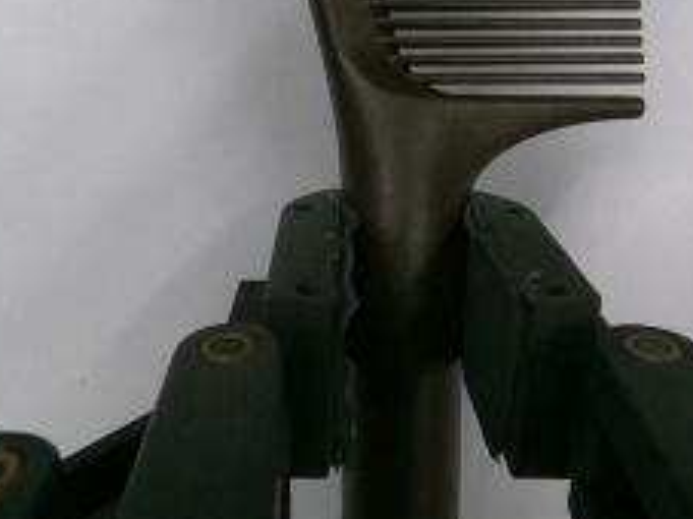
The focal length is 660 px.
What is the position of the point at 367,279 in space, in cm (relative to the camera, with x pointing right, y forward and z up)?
(0.3, 9.4, -0.3)

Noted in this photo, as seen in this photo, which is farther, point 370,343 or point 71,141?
point 71,141

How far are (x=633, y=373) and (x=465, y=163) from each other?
0.037 meters

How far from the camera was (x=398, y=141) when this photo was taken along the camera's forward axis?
87 millimetres

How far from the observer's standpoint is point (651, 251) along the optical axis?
125mm

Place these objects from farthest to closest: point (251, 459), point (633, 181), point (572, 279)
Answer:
1. point (633, 181)
2. point (572, 279)
3. point (251, 459)

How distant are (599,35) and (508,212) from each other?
2.8 cm

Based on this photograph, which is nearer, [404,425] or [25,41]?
[404,425]

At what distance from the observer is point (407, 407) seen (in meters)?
0.094

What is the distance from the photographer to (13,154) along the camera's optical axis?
133mm

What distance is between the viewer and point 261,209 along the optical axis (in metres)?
0.130

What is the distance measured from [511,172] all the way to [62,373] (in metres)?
0.096

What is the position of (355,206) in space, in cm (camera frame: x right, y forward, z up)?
(0.1, 9.3, 0.8)

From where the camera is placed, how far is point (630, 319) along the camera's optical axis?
0.125 meters

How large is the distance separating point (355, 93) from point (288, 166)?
4.5 centimetres

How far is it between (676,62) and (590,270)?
44mm

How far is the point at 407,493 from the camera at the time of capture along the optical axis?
0.095 m

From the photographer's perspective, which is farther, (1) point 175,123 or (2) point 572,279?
(1) point 175,123

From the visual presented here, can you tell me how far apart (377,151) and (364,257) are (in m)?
0.015

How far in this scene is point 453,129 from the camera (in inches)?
3.43

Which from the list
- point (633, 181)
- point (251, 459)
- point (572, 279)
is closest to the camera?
point (251, 459)

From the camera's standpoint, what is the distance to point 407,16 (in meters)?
0.088

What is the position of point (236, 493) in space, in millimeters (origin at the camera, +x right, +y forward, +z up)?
(-9, 53, -19)
